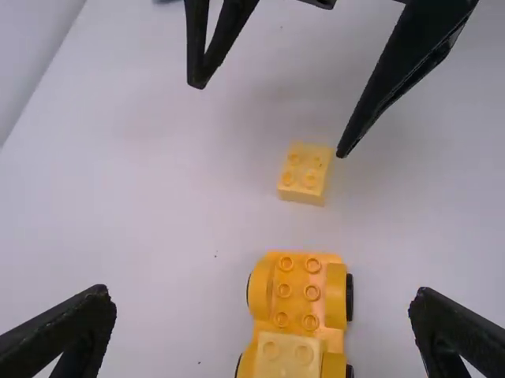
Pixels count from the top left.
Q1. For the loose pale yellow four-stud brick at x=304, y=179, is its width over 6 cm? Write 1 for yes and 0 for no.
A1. 0

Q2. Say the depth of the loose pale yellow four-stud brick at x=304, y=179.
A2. The loose pale yellow four-stud brick at x=304, y=179 sits about 8.3 in away.

